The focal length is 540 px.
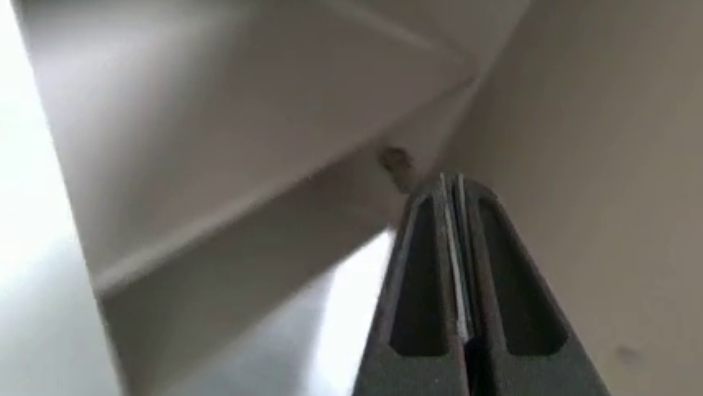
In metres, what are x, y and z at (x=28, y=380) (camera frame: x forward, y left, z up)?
(0.310, 0.175, -0.100)

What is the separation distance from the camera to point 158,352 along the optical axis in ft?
1.792

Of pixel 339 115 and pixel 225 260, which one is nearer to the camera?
pixel 339 115

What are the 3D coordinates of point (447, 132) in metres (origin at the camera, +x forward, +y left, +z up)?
(0.545, -0.099, 0.067)

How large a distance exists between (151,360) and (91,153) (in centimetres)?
27.7

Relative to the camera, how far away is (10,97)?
0.160m

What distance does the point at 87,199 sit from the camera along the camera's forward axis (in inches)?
12.67

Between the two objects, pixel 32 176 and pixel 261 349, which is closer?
pixel 32 176

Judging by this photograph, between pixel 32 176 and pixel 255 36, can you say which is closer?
pixel 32 176

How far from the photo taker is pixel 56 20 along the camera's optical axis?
0.385 metres

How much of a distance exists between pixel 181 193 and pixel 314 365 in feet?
1.408

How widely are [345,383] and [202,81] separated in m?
0.465

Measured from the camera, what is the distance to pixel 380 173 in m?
0.638

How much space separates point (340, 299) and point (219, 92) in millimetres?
440

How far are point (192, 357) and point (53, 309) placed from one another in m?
0.302

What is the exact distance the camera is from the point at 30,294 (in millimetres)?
247

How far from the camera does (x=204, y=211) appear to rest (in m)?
0.344

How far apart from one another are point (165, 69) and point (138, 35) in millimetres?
35

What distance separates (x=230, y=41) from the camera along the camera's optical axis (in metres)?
0.429

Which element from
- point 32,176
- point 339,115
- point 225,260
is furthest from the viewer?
point 225,260

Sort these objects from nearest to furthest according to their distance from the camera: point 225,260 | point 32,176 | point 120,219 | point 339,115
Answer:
point 32,176 → point 120,219 → point 339,115 → point 225,260

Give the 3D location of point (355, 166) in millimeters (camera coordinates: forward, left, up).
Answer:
(667, -7, 38)

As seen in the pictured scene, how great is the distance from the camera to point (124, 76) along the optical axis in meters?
0.378
